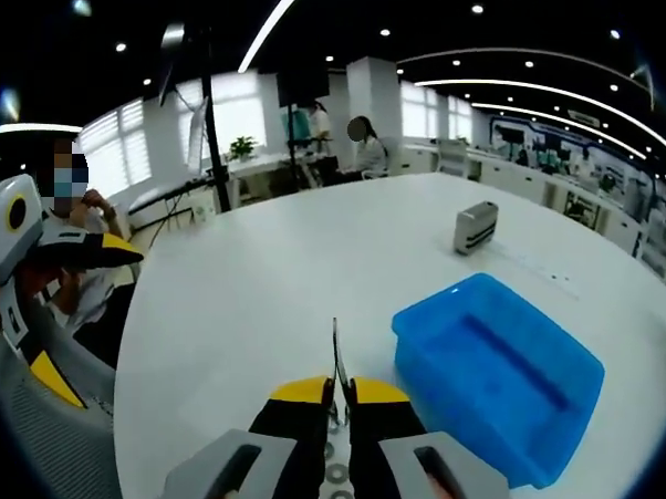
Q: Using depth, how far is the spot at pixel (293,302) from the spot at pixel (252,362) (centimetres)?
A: Straight line: 8.8 cm.
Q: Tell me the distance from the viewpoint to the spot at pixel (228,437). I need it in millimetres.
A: Somewhere near 46 mm.
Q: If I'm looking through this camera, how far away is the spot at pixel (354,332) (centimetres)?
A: Around 21.3 cm.
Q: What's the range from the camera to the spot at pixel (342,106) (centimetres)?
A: Around 402.4 cm.
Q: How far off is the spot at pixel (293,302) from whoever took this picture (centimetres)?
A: Approximately 25.7 cm.
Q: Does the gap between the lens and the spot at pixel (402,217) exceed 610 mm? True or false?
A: false
